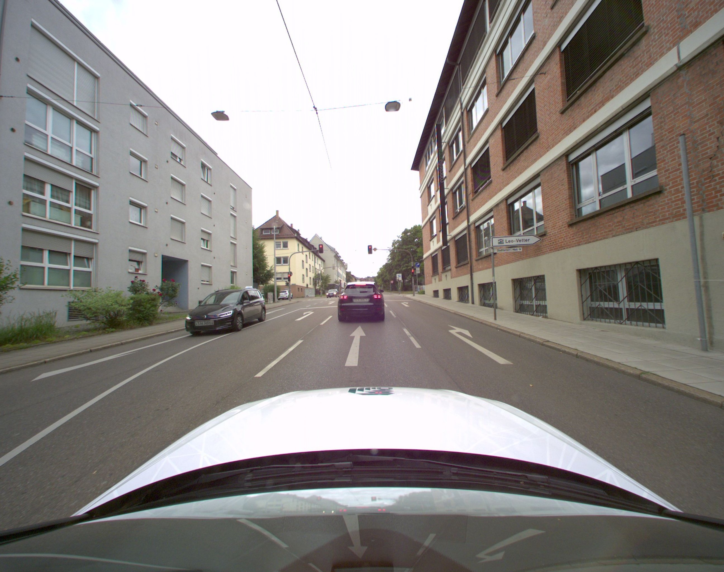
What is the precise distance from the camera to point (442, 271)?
23.7 m

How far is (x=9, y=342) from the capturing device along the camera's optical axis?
8359mm

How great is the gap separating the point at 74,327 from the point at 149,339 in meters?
4.98

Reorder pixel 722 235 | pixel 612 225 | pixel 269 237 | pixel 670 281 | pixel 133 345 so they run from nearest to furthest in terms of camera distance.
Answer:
1. pixel 722 235
2. pixel 670 281
3. pixel 612 225
4. pixel 133 345
5. pixel 269 237

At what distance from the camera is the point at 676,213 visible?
570cm

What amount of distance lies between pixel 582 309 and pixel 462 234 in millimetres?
11360

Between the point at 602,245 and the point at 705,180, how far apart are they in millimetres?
2451

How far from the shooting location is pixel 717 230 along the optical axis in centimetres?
503

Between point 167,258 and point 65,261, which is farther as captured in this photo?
point 167,258

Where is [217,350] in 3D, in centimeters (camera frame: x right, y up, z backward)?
(-386, -168, -699)

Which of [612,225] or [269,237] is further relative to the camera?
[269,237]

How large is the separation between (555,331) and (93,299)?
1651 cm

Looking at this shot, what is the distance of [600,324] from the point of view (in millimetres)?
7619

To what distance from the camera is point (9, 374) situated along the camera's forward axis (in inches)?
235

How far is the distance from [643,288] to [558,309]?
9.63ft

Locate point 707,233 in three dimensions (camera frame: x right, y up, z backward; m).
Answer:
(6.50, 0.97, -5.18)

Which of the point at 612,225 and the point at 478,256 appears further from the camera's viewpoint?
the point at 478,256

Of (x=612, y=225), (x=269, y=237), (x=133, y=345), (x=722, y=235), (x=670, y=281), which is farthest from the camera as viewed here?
(x=269, y=237)

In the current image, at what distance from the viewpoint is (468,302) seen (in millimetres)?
17999

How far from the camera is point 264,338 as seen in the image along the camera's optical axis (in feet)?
27.2

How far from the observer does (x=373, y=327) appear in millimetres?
9676

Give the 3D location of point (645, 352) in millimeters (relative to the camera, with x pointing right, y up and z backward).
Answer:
(5402, -1300, -5252)

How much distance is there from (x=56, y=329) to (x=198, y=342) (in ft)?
19.4
